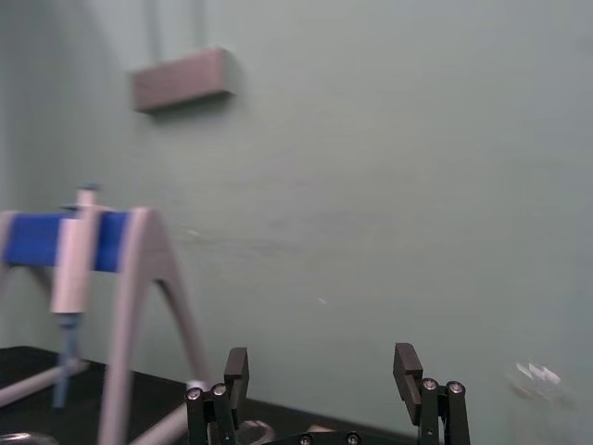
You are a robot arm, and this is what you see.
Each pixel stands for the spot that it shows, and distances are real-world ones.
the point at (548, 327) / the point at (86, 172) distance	1.113 metres
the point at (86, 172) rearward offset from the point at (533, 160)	0.458 metres
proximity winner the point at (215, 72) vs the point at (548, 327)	the point at (548, 327)
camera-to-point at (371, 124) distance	0.643 metres
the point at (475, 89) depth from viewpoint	0.565 metres
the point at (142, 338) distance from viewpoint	0.970 metres
